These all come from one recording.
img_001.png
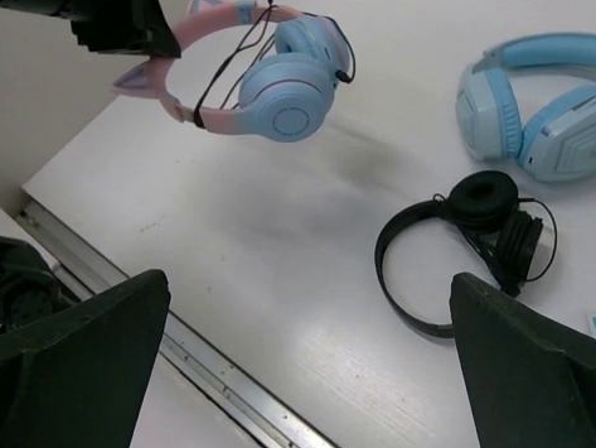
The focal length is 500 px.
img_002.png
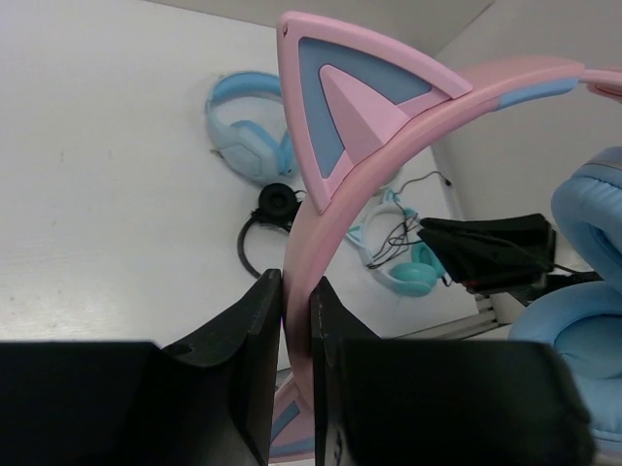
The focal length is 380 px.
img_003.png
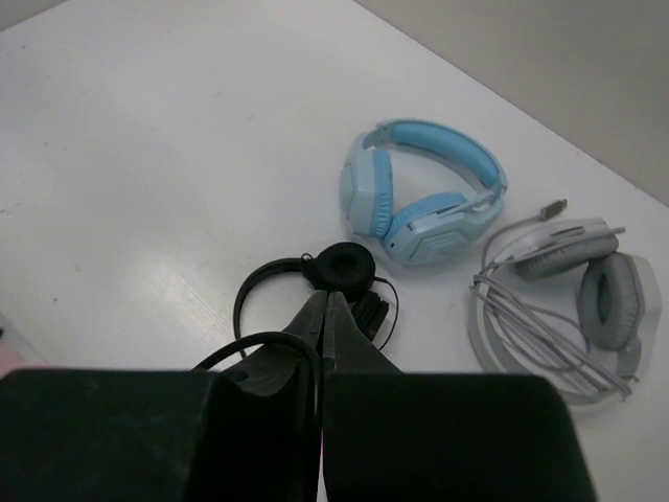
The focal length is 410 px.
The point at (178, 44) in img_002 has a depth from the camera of 705 millimetres.
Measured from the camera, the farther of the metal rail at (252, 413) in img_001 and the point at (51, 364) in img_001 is the metal rail at (252, 413) in img_001.
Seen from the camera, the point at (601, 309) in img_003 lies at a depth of 478 millimetres.
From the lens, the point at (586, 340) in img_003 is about 493 millimetres away.
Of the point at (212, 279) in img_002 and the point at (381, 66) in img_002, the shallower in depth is the point at (381, 66) in img_002.
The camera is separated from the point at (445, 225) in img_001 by 531 millimetres.
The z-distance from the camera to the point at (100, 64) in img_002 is 624 millimetres.
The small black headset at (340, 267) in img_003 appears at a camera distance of 459 millimetres.
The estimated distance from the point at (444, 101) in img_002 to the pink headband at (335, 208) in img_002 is 41 millimetres.
